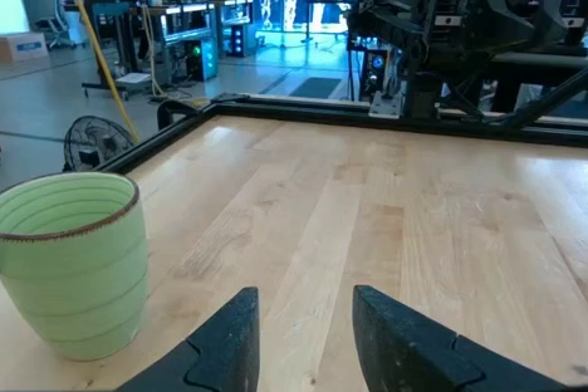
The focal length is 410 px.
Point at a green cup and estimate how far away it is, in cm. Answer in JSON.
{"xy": [65, 249], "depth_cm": 20.9}
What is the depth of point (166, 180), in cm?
51.6
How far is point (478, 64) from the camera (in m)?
0.644
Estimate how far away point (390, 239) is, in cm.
39.5
